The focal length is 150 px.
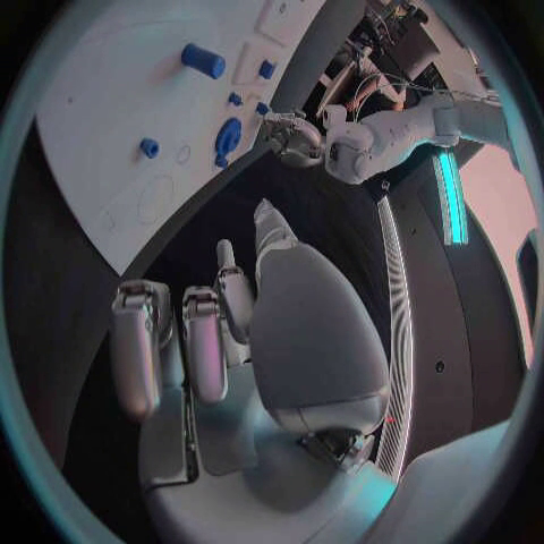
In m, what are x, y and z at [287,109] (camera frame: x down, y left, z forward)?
(-0.431, -0.064, 0.393)

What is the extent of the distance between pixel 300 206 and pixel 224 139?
101.6 centimetres

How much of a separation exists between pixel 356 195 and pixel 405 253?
96.7 centimetres

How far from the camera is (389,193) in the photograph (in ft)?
7.768

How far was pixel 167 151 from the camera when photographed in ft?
0.433

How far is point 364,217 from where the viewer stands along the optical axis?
5.939 ft

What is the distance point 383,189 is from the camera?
239.7cm

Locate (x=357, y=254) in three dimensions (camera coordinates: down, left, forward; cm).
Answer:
(-14.1, -89.3, 136.6)

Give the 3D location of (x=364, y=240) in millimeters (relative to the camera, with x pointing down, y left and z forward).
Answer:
(-291, -1119, 1553)

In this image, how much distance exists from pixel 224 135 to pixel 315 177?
1506 mm

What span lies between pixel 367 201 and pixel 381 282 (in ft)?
4.416

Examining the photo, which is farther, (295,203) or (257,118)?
(295,203)

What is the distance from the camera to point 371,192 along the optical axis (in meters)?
2.481

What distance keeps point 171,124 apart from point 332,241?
1273 mm

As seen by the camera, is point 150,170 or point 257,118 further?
point 257,118

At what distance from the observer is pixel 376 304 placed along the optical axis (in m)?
1.276

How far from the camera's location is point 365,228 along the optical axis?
5.583ft

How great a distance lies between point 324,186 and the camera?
1482 mm

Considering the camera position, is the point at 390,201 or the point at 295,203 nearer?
the point at 295,203

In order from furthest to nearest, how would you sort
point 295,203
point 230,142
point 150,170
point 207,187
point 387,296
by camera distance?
1. point 387,296
2. point 295,203
3. point 207,187
4. point 230,142
5. point 150,170

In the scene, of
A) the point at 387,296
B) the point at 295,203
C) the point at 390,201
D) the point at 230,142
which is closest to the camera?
the point at 230,142

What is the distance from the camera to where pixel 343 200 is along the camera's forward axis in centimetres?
162.5

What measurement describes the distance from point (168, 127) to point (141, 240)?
0.437 ft
